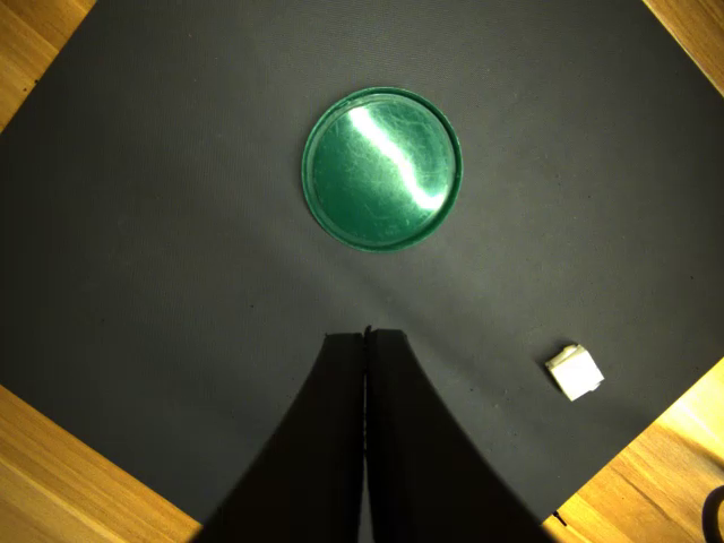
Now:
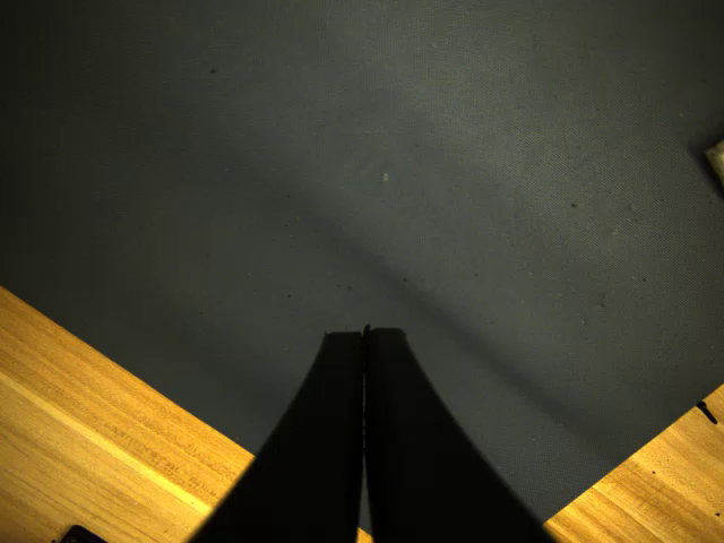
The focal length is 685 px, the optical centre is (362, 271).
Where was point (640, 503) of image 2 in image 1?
out of view
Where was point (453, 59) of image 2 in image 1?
[423, 342]
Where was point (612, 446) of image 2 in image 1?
out of view
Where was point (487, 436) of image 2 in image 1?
out of view
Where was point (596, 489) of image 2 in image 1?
out of view
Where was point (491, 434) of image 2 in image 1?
out of view
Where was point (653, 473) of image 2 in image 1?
out of view
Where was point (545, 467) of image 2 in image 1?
out of view
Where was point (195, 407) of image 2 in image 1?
out of view
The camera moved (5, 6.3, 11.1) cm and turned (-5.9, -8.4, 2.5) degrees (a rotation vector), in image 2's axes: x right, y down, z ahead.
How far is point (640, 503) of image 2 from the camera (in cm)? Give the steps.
In image 1: out of view, so can't triangulate
Depth: about 25.7 cm
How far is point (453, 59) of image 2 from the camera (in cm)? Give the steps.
In image 1: (423, 342)
Lens distortion: small
Without the rotation = (423, 342) rotated by (5.9, 8.4, -2.5) degrees = (527, 267)
Parallax in y = 267 - 59 = 208 px
Pixels from centre = 267 - 271 = -4 px
Depth = (focal length * move down - pixels from centre * move ahead) / parallax = (685 * 6.3 - (-4) * 11.1) / 208 = (4315.5 - (-44.4)) / 208 = 4359.9 / 208 = 21.0 cm
